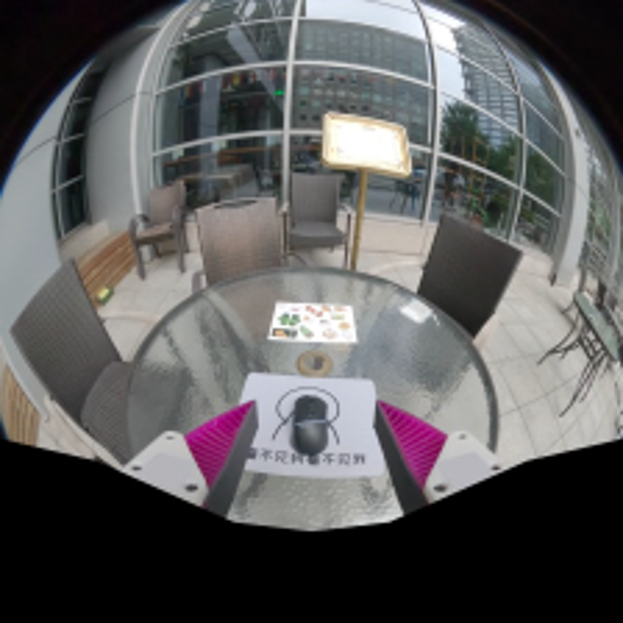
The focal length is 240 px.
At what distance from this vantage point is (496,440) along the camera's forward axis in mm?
338

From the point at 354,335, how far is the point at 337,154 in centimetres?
82.9

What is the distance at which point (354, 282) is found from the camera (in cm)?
81.9

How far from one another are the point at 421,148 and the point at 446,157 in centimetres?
35.6

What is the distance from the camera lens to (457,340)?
59.4cm

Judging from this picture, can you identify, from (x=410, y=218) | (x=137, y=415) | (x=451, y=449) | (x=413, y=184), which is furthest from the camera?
(x=410, y=218)

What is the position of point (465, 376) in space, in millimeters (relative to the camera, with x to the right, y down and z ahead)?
(376, 162, 492)

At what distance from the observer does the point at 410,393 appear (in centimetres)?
46.6

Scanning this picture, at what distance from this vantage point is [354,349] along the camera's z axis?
571 mm

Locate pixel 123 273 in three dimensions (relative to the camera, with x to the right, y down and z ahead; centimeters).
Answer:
(-236.2, -46.1, 233.6)

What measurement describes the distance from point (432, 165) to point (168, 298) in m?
3.300

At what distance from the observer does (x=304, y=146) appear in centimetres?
230.9

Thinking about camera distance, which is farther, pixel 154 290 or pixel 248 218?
pixel 154 290

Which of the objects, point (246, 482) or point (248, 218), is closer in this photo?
point (246, 482)

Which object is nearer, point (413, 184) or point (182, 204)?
point (182, 204)

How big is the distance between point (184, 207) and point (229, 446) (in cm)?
303.9

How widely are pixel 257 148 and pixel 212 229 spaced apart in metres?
1.843

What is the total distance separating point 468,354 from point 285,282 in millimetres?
607

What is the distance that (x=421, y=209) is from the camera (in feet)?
9.262

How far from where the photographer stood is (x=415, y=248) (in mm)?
2987

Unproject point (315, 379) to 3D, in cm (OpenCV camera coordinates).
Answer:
(0.8, 14.3, 49.3)

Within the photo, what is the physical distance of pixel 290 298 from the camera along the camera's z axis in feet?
2.383

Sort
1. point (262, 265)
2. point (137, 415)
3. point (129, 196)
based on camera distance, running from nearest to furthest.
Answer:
1. point (137, 415)
2. point (262, 265)
3. point (129, 196)
